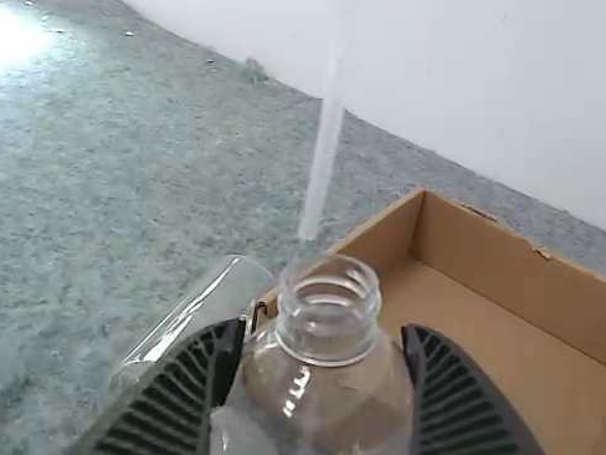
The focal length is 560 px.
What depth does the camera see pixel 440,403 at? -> Roughly 3.9 in.
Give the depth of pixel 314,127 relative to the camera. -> Roughly 20.9 in.
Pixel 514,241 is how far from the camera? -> Roughly 13.0 in.
